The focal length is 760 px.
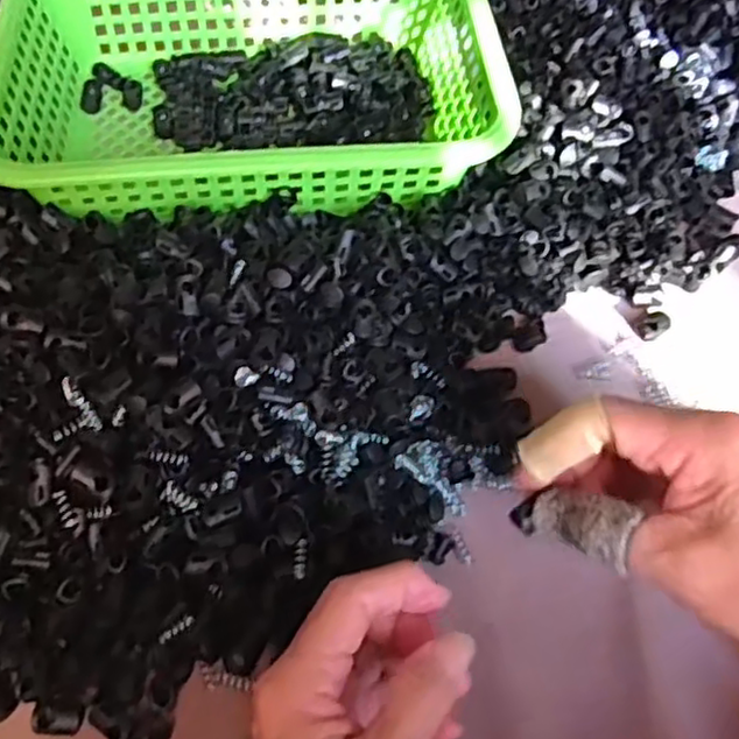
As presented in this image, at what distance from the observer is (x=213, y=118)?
49.7 centimetres

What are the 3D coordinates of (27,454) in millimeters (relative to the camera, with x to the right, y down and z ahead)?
(-152, 37, 329)

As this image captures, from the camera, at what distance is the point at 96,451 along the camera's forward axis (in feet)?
1.10

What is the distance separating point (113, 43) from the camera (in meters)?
0.53

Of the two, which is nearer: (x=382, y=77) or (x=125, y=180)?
(x=125, y=180)

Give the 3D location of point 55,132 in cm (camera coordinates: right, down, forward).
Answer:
(-20.2, -15.2, 46.9)

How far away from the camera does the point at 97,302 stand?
1.154 ft

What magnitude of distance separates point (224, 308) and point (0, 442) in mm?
117

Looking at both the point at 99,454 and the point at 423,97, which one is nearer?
the point at 99,454

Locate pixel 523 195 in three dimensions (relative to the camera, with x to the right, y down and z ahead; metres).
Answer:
(0.088, -0.101, 0.439)

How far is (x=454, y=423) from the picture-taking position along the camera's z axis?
0.38 metres

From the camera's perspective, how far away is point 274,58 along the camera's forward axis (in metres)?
0.52

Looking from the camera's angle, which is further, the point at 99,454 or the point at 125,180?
the point at 125,180

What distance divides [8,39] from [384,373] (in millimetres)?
303

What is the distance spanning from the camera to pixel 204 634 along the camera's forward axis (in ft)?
1.10

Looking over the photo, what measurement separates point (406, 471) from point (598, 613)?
0.346ft

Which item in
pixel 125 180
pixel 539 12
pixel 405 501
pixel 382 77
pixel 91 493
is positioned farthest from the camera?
pixel 539 12

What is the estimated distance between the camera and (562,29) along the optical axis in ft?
1.81

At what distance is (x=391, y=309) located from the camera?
39.6 cm

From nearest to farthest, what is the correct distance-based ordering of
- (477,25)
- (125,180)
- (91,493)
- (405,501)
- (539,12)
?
(91,493) < (405,501) < (125,180) < (477,25) < (539,12)

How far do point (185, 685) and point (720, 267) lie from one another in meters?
0.38

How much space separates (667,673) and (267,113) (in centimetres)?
39.7

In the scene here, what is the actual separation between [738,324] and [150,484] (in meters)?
0.34
